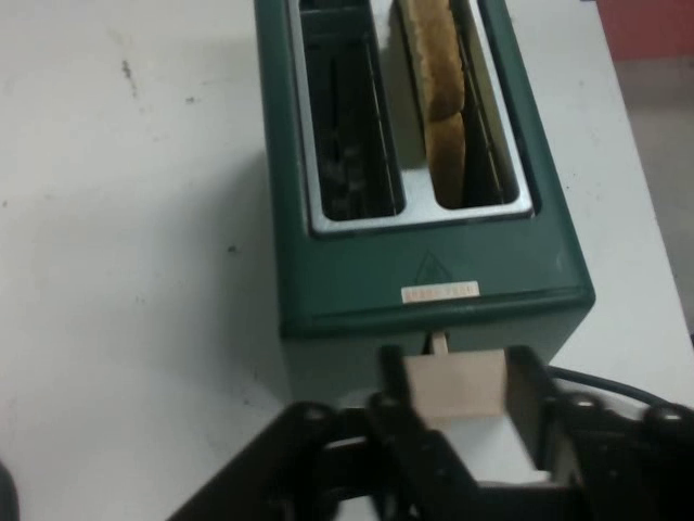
- Next: the spot at 670,59 or the spot at 527,300, which is closer to the camera? Use a full sentence.
- Of the spot at 670,59 and the spot at 527,300, the one in front from the camera's view is the spot at 527,300.
- Please determine whether the spot at 607,263 is closer to the camera than the dark green two-slot toaster at 434,294.
- no
- camera to the spot at 47,358 distance pls
Use a full sentence.
- In this image, the depth of the spot at 47,358 is roughly 41cm.
- how far behind the spot at 121,423, depth-wise, is the spot at 211,135? Use a full sentence.
- The extra depth of the spot at 211,135 over the spot at 121,423 is 10cm.
- What is the depth value of the spot at 615,223? Use a full sentence.
- The distance from the camera to the spot at 615,223 is 45cm.
